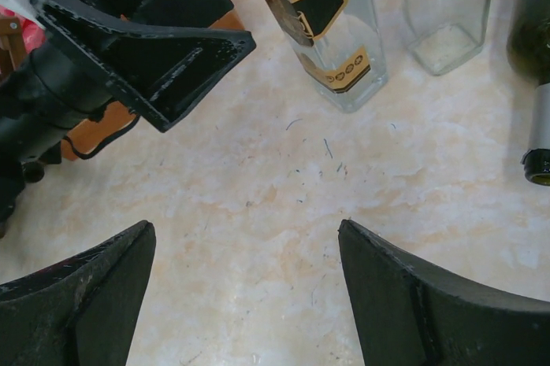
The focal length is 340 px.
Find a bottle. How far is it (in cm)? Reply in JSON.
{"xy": [326, 19], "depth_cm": 24.8}
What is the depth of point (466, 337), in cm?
6.1
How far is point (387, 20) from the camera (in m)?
0.379
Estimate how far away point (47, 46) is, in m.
0.224
